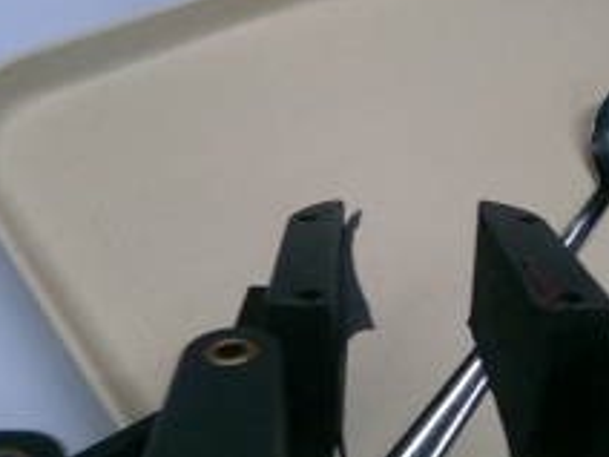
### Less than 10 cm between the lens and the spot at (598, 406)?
yep

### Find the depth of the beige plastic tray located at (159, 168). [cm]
18

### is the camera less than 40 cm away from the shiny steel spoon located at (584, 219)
yep

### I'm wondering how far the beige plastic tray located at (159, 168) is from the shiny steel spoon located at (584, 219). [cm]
13

